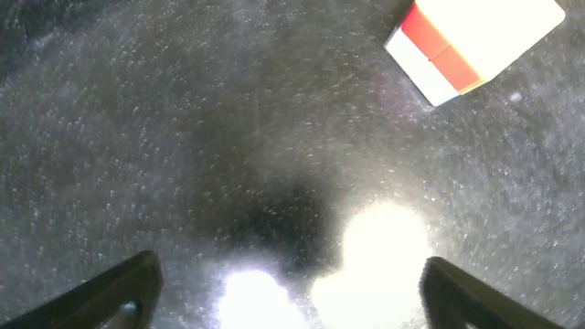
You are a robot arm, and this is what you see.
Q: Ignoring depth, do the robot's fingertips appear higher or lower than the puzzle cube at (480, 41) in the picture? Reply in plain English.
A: In the picture, the robot's fingertips appear lower than the puzzle cube at (480, 41).
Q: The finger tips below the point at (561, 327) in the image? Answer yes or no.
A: No.
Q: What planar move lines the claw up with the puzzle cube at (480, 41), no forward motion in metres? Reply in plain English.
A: 0.088 meters to the right and 0.060 meters up, then it's aligned.
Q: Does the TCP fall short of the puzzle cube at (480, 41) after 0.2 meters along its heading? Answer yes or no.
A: No
